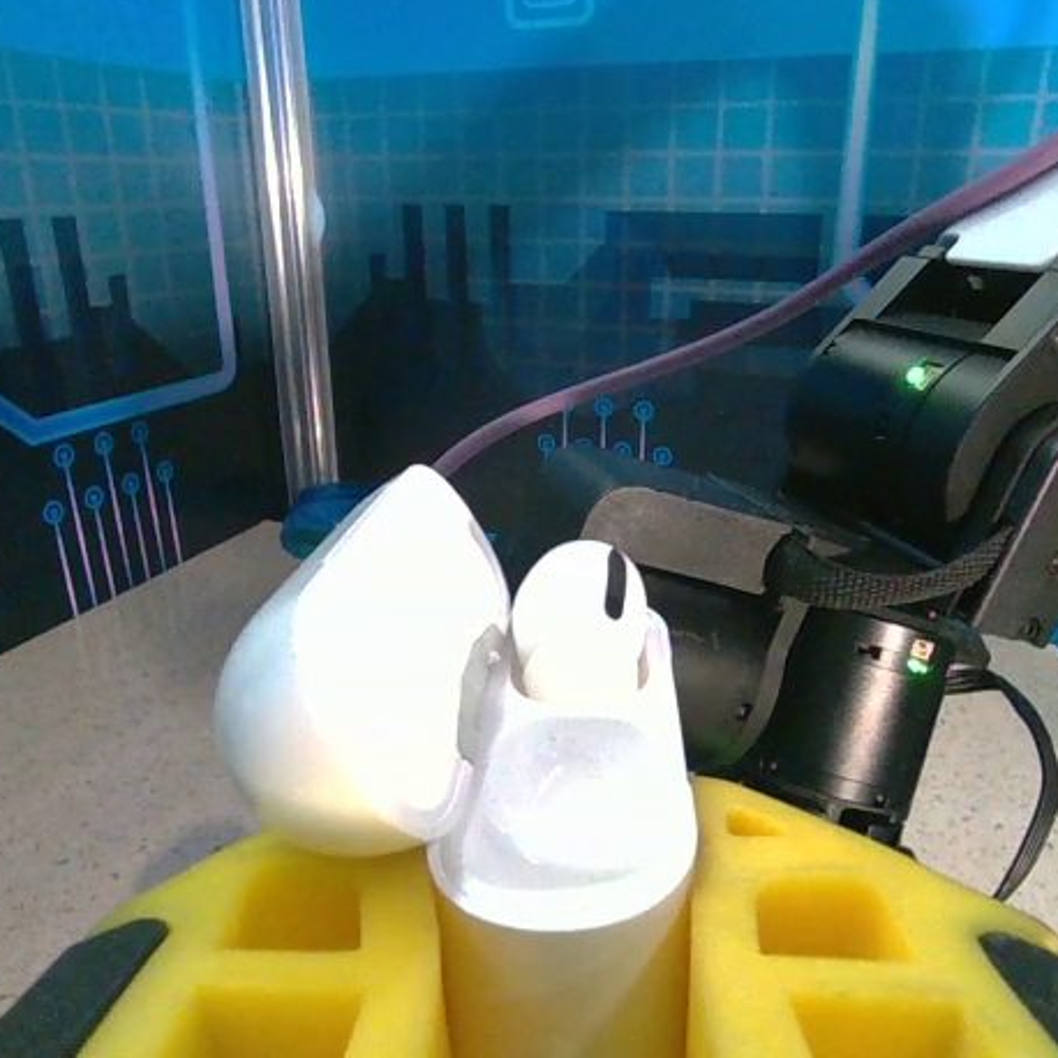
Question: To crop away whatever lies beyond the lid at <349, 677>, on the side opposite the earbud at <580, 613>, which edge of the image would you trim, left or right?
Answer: left

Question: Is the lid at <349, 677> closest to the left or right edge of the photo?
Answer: left

